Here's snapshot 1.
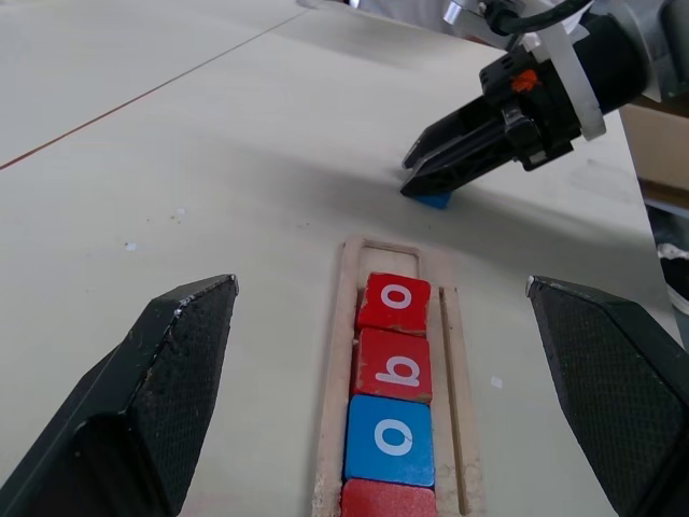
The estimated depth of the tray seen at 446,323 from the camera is 8 in.
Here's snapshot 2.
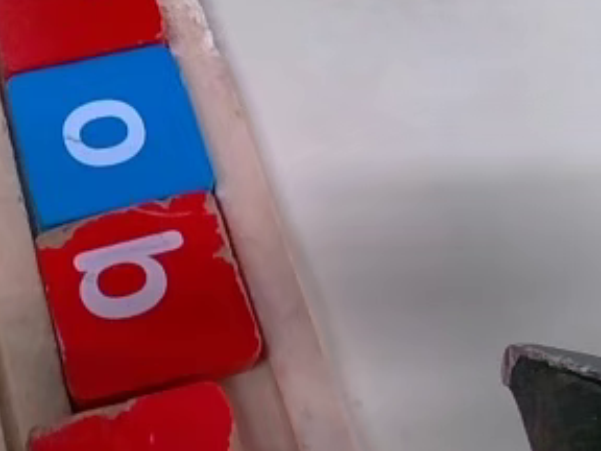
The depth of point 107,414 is 5 in.
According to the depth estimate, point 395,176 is 6 in from the camera.
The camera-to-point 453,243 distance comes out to 6 in.
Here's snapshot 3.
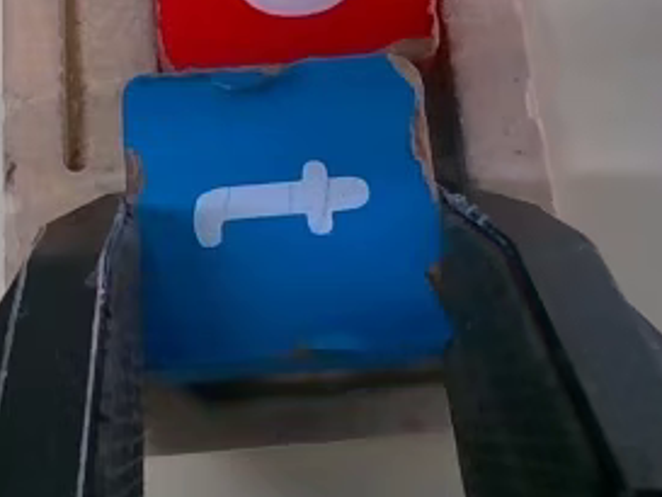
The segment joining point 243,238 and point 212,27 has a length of 1 in.
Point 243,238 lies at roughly 4 in from the camera.
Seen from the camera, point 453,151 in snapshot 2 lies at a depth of 6 in.
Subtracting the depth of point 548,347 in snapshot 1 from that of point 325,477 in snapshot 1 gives 2 in.
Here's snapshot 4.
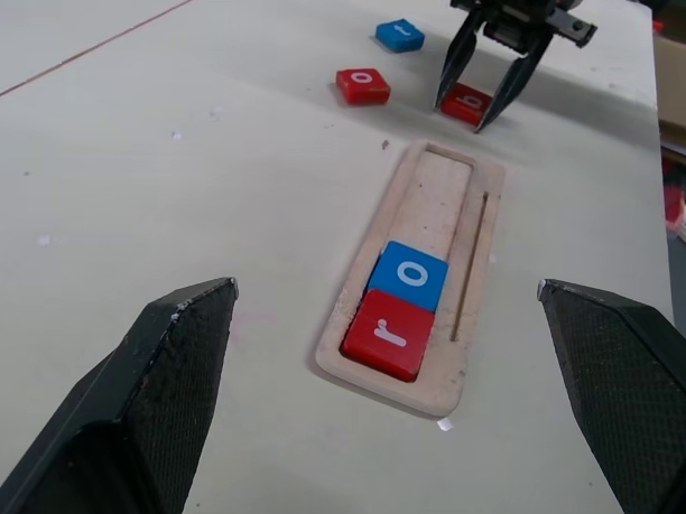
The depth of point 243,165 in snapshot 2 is 6 in.
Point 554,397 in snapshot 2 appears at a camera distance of 4 in.
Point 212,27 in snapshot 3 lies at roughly 4 in from the camera.
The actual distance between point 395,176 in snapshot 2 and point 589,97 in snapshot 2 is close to 2 in.
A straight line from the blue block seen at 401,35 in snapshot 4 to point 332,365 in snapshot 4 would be 11 in long.
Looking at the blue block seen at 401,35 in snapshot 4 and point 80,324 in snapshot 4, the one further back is the blue block seen at 401,35 in snapshot 4.
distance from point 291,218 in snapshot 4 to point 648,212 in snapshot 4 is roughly 9 in
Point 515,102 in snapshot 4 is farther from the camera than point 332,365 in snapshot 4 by 6 in.
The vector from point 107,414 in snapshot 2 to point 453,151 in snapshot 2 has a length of 3 in.
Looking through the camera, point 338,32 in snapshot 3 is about 4 in away.
